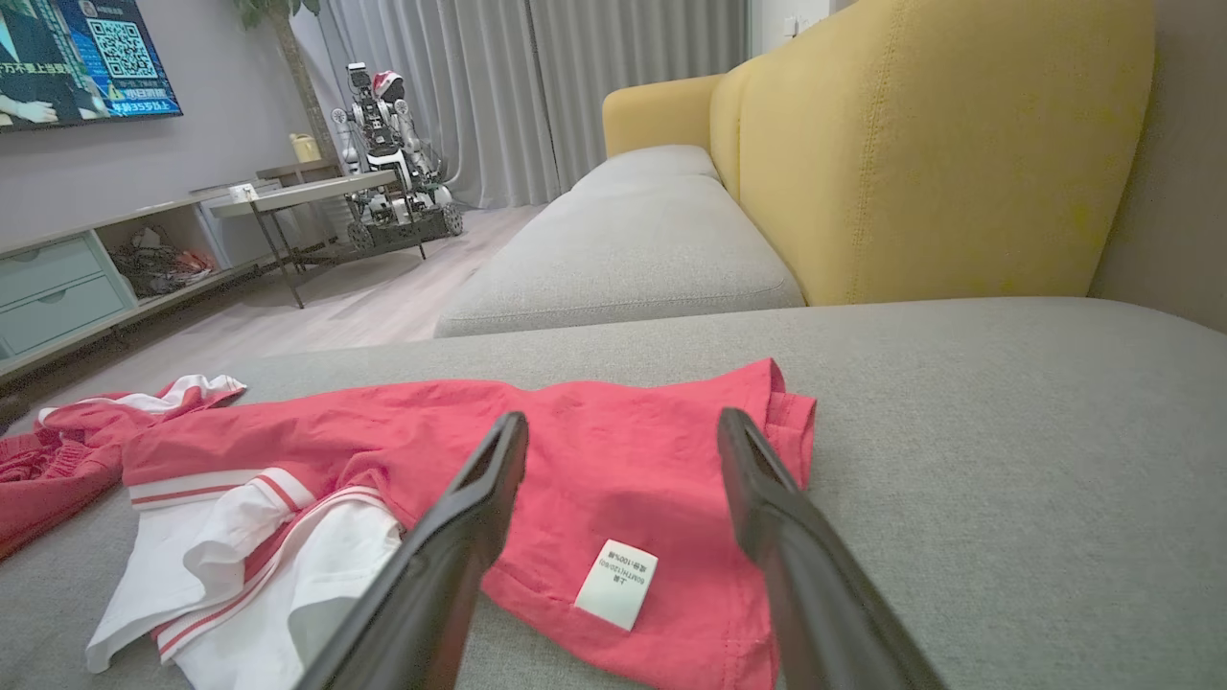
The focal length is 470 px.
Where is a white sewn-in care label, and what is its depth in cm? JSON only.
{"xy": [615, 583], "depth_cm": 20.0}
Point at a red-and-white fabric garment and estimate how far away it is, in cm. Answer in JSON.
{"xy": [613, 451], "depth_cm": 24.7}
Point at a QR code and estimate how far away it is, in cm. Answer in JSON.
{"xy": [127, 40], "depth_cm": 201.6}
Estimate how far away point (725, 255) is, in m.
0.719
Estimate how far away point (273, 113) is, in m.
2.833
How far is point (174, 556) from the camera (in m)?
0.262
